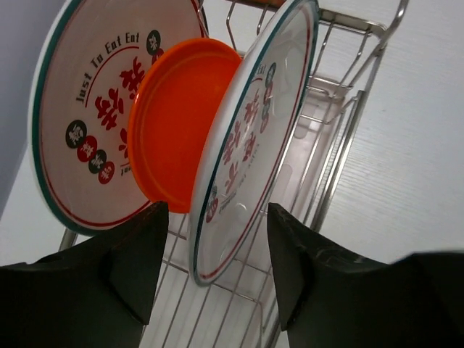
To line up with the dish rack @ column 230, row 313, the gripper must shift right.
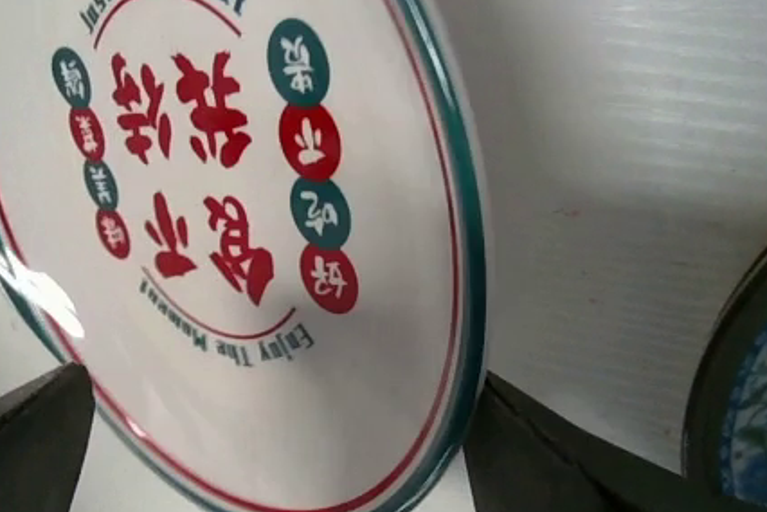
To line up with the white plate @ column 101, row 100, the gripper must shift left.
